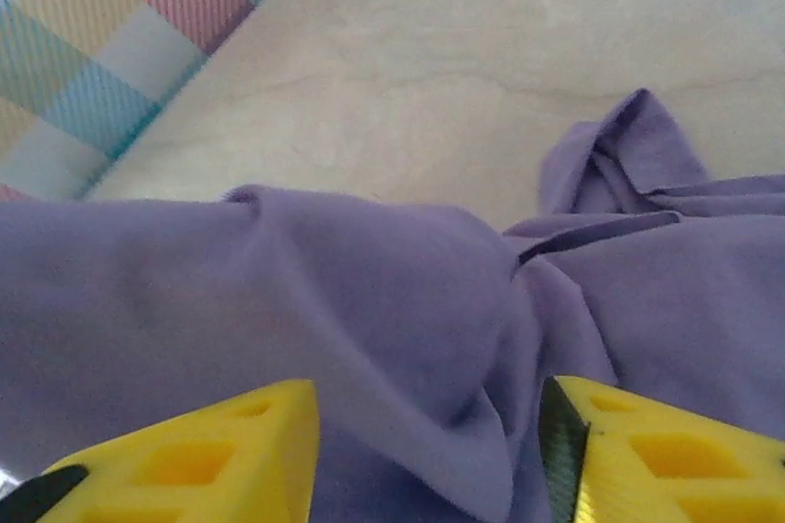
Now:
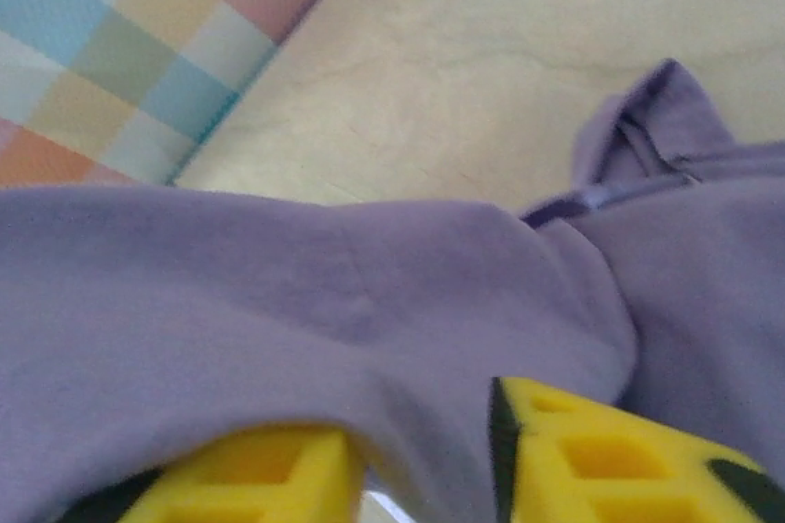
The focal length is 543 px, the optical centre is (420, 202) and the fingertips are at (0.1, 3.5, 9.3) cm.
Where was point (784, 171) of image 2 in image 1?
[767, 208]
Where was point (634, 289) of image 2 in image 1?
[624, 331]
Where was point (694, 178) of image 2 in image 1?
[679, 212]
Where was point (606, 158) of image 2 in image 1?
[579, 189]
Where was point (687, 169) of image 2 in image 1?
[667, 203]
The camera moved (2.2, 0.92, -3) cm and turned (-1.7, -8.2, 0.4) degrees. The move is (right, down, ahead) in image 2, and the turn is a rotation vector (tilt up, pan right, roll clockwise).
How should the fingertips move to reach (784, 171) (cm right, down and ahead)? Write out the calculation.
Same point in image 1: (767, 208)
Lens distortion: small
Corrected for the turn = (767, 208) rotated by (1.7, 8.2, -0.4) degrees = (888, 189)
Parallax in x = 888 - 784 = 104 px
Pixels from centre = 888 - 420 = 468 px
Depth = (focal length · move right - pixels from centre · move ahead) / parallax = (543 · 2.2 - 468 · (-3)) / 104 = (1194.6 - (-1404)) / 104 = 2598.6 / 104 = 25.0 cm
Right of the camera ≈ 17.0 cm
Down from the camera ≈ -1.5 cm
From the fingertips = (right, down, depth) - fingertips = (17.0, -1.5, 25.0) - (0.1, 3.5, 9.3) = (16.9, -5.0, 15.7) cm
Between the fingers? no
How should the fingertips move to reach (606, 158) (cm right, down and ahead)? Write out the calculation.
Same point in image 1: (579, 189)
Lens distortion: small
Corrected for the turn = (579, 189) rotated by (1.7, 8.2, -0.4) degrees = (668, 170)
Parallax in x = 668 - 606 = 62 px
Pixels from centre = 668 - 420 = 248 px
Depth = (focal length · move right - pixels from centre · move ahead) / parallax = (543 · 2.2 - 248 · (-3)) / 62 = (1194.6 - (-744)) / 62 = 1938.6 / 62 = 31.3 cm
Right of the camera = (x - centre x) · depth / focal length = (606 - 420) · 31.3 / 543 = 10.7 cm
Down from the camera = (y - centre y) · depth / focal length = (158 - 202) · 31.3 / 543 = -2.5 cm
From the fingertips = (right, down, depth) - fingertips = (10.7, -2.5, 31.3) - (0.1, 3.5, 9.3) = (10.6, -6.0, 22.0) cm
Between the fingers? no
